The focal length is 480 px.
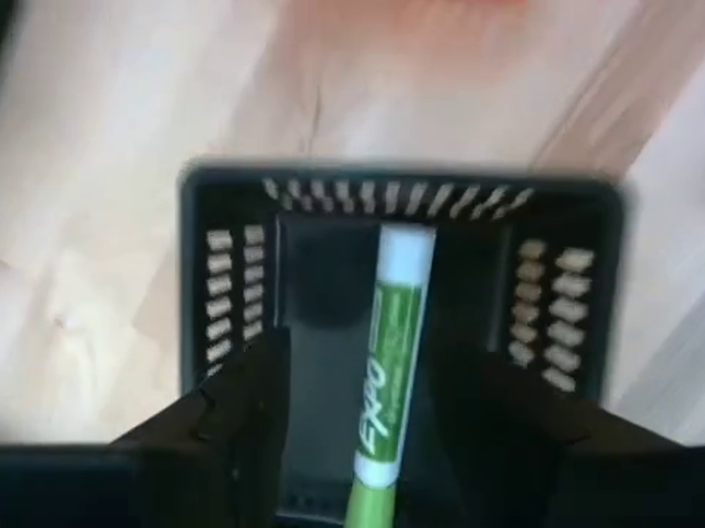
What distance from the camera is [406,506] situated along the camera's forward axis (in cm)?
18.6

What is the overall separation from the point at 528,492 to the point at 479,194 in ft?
0.267

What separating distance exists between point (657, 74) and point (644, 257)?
0.060 metres

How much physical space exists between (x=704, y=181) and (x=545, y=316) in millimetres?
76

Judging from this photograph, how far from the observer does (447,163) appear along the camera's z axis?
0.171m

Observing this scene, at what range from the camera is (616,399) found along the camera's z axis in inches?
6.94

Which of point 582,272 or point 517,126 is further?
point 517,126

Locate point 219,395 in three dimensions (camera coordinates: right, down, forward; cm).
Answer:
(-2.0, 2.0, 7.0)

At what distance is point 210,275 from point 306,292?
0.048 m

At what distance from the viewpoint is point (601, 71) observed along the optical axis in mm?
163

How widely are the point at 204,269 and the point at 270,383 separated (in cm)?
6.8

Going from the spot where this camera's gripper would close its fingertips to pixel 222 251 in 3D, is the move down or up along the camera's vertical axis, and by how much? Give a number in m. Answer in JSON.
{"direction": "up", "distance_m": 0.024}

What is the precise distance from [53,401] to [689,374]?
251 millimetres

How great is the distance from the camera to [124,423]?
7.73 inches

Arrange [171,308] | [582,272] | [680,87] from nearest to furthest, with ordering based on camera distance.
[582,272] < [680,87] < [171,308]

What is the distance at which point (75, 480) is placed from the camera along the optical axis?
0.034 metres

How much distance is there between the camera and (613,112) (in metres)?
0.164

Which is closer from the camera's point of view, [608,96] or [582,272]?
[582,272]

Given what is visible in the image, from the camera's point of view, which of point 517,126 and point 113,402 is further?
point 113,402

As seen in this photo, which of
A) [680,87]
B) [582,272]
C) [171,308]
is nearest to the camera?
[582,272]

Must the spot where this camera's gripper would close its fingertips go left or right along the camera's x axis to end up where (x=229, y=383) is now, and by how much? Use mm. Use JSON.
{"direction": "left", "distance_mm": 22}

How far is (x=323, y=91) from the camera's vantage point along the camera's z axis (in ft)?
0.563

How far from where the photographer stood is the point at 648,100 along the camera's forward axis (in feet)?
0.535

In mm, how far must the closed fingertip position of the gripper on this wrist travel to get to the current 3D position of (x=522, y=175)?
58

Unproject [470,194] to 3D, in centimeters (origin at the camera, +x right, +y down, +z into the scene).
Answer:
(3.1, -1.9, 13.1)

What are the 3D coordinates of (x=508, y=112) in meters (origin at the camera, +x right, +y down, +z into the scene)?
(0.053, -0.052, 0.167)

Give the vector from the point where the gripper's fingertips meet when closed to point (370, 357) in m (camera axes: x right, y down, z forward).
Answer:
(0.004, 0.011, 0.050)
